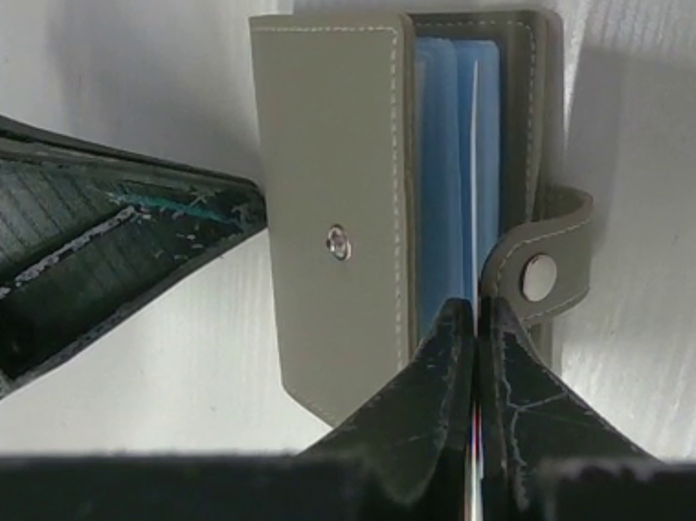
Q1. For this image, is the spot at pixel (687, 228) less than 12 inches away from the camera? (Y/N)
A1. Y

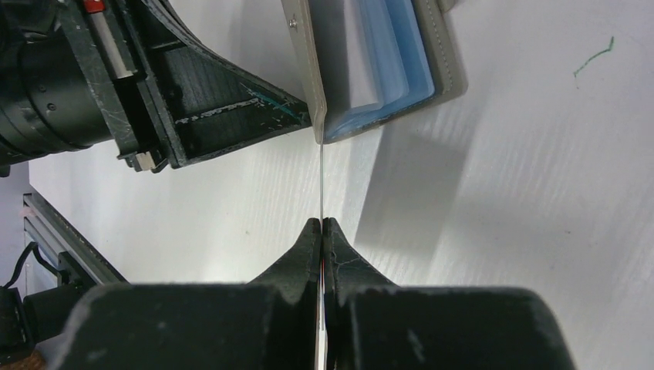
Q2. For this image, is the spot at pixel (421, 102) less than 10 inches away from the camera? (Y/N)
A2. Y

